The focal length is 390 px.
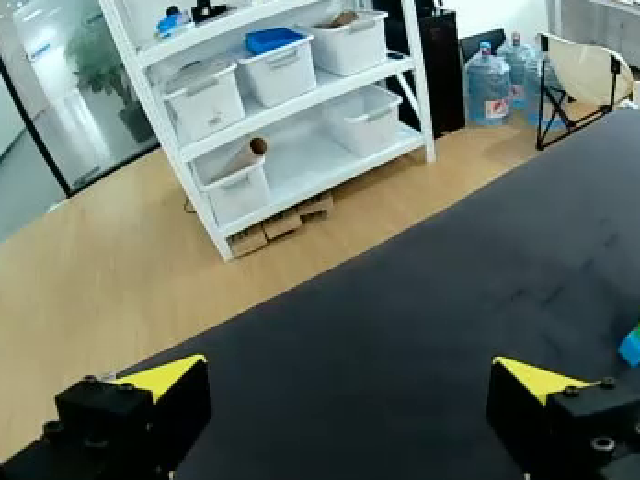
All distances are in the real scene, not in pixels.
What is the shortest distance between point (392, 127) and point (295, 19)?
712 millimetres

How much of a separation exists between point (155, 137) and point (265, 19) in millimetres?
1581

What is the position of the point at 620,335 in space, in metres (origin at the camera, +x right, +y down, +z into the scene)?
(0.338, 0.115, 0.333)

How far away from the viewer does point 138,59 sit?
112.5 centimetres

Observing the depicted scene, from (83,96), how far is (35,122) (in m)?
0.458

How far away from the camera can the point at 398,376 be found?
39.3cm

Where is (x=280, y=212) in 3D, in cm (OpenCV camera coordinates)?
(-18.1, -12.5, 176.7)

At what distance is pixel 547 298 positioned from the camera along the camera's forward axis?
403mm

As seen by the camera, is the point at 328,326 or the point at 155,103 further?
the point at 155,103

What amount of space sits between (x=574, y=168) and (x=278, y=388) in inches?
22.82

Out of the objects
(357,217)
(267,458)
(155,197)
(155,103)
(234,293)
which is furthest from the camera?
(155,197)

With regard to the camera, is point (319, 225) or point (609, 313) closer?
point (609, 313)

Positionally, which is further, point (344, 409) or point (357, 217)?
point (357, 217)

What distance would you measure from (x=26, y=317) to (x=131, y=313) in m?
0.866

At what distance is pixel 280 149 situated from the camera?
77.41 inches

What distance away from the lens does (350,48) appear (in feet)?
4.653

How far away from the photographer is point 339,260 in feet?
5.121

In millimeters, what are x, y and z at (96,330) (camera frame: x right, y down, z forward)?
(-1052, 430, 1570)

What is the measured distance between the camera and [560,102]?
1.575m

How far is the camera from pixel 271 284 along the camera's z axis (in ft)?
5.110

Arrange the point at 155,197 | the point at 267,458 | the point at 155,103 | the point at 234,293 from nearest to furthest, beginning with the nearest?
the point at 267,458
the point at 155,103
the point at 234,293
the point at 155,197

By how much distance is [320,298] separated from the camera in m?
0.498

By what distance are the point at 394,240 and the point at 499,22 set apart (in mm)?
2415
